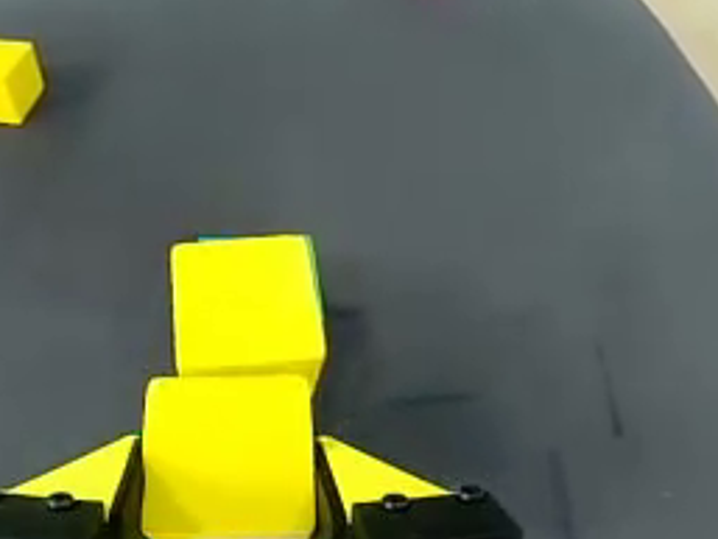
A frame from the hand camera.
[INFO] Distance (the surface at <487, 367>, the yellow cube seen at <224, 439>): 5.6 inches
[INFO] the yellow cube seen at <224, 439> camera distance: 3.9 inches
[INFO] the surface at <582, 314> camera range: 9.5 inches
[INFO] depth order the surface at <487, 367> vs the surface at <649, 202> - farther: The surface at <649, 202>
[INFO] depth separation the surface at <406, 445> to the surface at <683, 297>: 2.2 inches
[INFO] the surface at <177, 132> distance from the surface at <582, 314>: 7.9 inches
